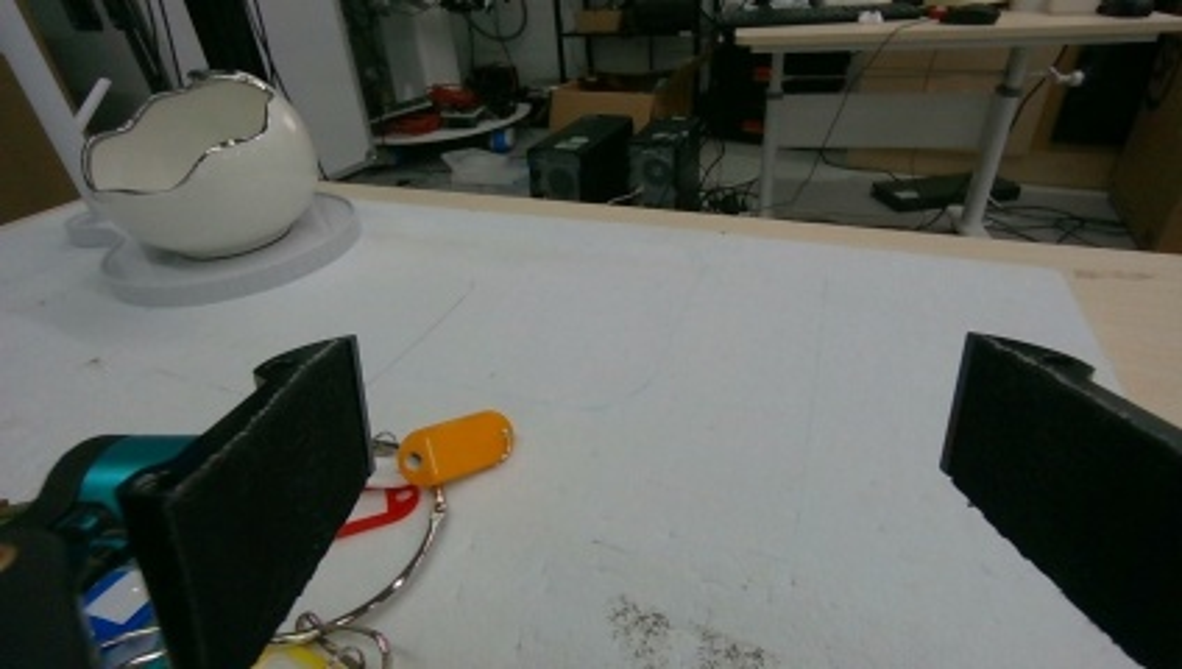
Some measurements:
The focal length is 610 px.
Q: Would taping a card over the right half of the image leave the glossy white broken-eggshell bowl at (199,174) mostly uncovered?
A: yes
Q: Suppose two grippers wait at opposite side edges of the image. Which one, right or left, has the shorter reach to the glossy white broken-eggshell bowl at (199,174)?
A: left
